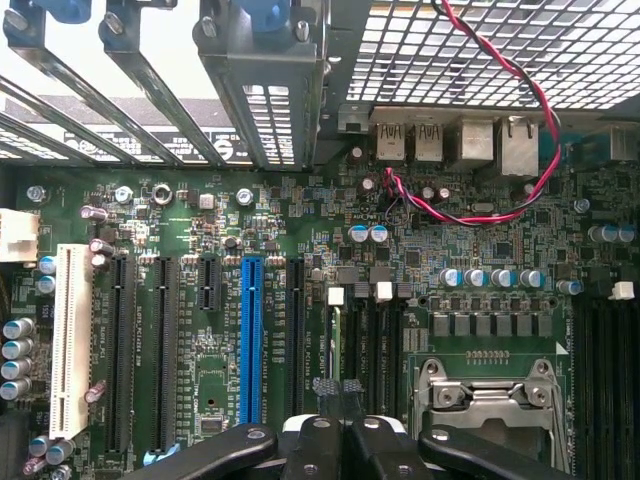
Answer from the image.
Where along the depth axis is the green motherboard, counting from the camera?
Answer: roughly 177 mm
